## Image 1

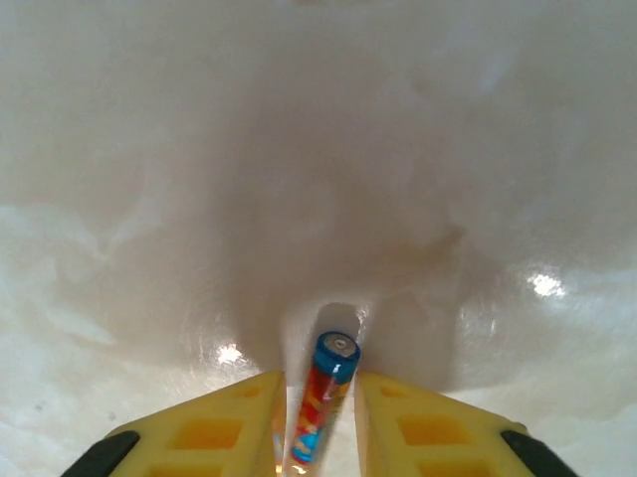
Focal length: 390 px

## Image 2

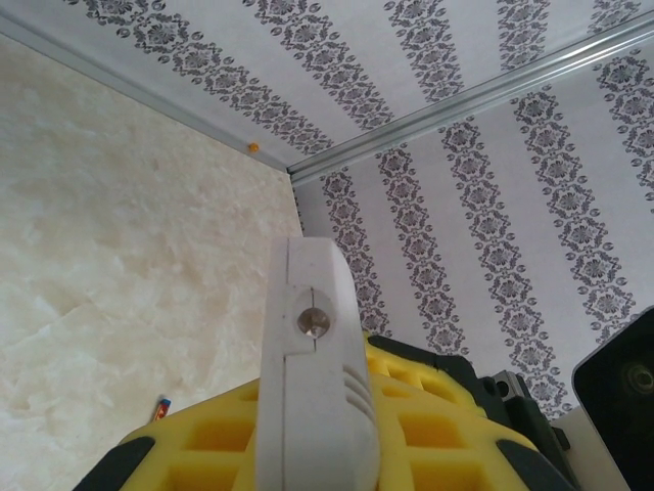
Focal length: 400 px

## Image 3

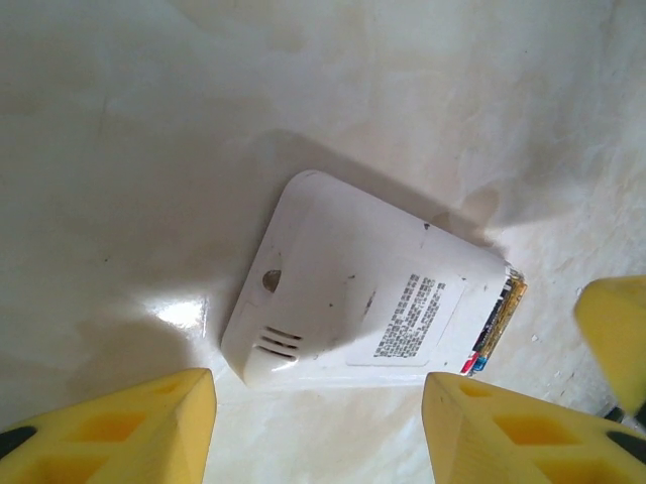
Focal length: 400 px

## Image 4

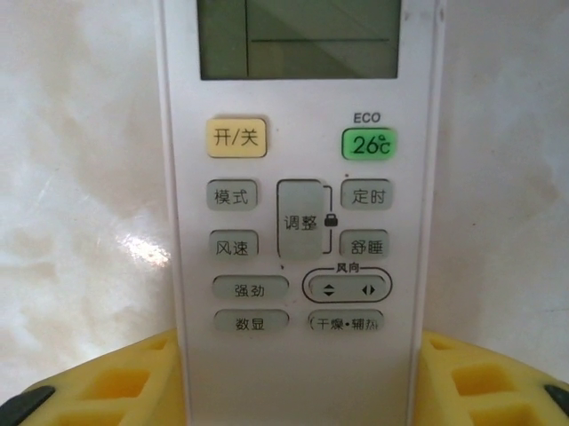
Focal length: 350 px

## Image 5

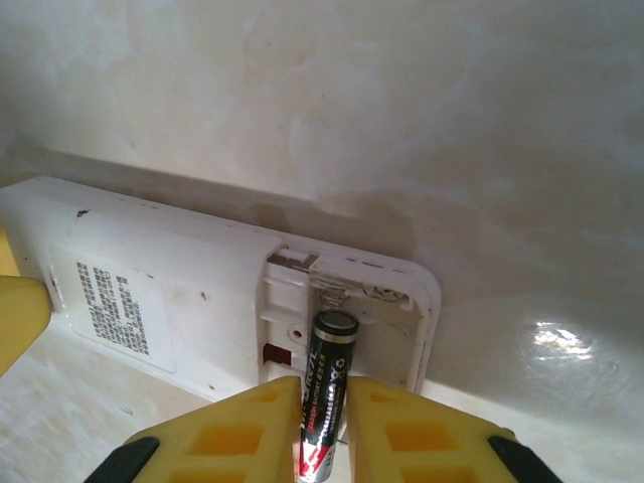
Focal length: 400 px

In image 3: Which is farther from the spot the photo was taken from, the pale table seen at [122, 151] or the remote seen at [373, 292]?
the remote
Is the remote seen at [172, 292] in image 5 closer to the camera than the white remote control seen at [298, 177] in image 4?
no
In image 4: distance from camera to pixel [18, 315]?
0.097 meters
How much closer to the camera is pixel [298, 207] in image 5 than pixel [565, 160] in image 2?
0.597 meters
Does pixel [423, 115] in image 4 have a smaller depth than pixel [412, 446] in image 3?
yes
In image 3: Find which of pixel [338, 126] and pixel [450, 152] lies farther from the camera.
pixel [450, 152]
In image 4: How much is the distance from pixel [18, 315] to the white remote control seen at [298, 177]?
0.090 meters
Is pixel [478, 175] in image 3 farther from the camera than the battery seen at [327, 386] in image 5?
yes
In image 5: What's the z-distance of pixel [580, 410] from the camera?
0.085 meters
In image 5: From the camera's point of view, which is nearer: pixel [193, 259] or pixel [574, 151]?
pixel [574, 151]
